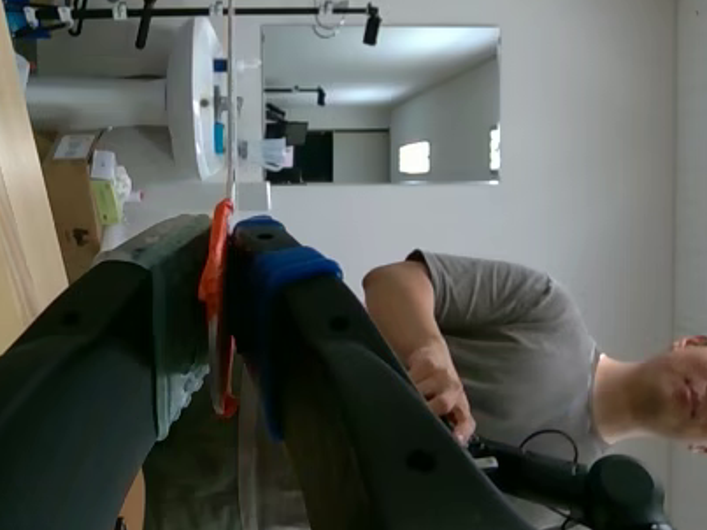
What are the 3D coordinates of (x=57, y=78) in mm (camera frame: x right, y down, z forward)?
(-975, -614, 2141)

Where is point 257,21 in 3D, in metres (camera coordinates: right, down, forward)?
(-0.337, -0.850, 2.329)

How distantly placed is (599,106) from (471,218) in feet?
1.943

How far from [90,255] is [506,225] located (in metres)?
1.427

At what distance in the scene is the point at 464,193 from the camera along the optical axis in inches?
97.15

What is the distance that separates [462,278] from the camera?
3.276 ft

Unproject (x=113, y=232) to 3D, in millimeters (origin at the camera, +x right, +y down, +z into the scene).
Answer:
(-772, -104, 2143)

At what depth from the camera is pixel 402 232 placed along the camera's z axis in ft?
8.119

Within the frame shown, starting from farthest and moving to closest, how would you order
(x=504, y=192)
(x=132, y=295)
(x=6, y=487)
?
1. (x=504, y=192)
2. (x=132, y=295)
3. (x=6, y=487)

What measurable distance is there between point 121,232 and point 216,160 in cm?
41.1

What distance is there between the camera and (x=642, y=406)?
3.345 ft

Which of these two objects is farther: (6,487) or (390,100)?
(390,100)

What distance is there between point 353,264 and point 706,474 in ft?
4.534

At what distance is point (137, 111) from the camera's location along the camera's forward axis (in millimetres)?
2203

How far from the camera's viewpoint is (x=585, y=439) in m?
1.062

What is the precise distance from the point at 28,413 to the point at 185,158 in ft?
7.271

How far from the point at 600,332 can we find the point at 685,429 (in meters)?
1.639

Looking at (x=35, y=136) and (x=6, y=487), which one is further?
(x=35, y=136)

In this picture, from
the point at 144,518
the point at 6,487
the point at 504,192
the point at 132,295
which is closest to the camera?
the point at 6,487

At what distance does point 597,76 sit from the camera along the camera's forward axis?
7.983 feet

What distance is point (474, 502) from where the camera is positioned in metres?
0.064

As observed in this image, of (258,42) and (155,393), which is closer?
(155,393)

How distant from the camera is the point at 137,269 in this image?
0.322ft
